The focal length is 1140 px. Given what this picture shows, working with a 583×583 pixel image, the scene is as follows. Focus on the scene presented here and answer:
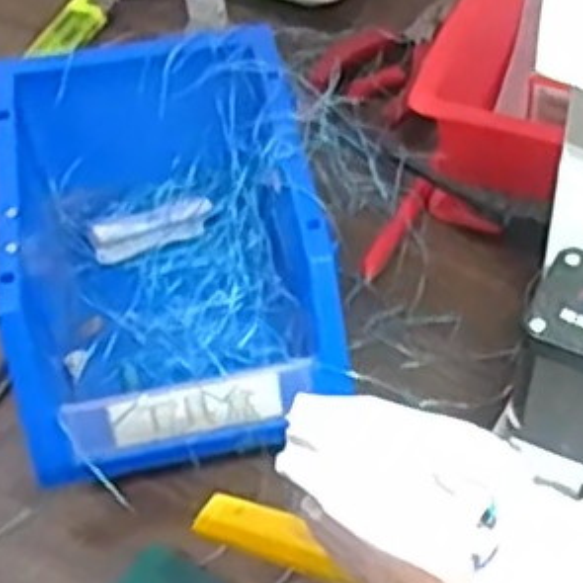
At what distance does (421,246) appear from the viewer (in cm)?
52.4

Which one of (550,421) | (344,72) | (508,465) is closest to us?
(508,465)

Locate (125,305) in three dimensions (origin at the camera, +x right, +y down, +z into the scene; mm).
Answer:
(-71, 6, 507)

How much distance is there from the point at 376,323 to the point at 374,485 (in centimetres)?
22.2

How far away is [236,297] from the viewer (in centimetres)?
48.7

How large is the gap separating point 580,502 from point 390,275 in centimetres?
15.4

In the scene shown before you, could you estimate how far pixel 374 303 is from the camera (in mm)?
506

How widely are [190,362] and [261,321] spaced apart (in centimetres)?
3.4

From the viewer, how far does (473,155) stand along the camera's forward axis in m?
0.50

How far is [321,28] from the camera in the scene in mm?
642

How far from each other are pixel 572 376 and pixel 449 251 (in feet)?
0.58

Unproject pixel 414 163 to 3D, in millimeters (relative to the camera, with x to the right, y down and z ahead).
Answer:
(54, -57, 503)

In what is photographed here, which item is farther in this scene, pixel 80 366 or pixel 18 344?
pixel 80 366

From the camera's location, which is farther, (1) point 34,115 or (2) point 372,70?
(2) point 372,70

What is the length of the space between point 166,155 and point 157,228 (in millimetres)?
38

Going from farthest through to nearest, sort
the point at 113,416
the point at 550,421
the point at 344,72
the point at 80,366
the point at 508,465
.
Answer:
the point at 344,72 > the point at 80,366 > the point at 113,416 > the point at 550,421 > the point at 508,465

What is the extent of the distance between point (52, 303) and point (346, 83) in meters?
0.19

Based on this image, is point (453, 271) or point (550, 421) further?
point (453, 271)

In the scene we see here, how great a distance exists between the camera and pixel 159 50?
508 millimetres

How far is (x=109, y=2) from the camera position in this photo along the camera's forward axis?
0.67 metres

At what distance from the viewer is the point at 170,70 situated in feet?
1.66

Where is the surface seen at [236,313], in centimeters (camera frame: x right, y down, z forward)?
(-2.3, 0.9, 48.6)

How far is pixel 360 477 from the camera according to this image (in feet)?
0.93
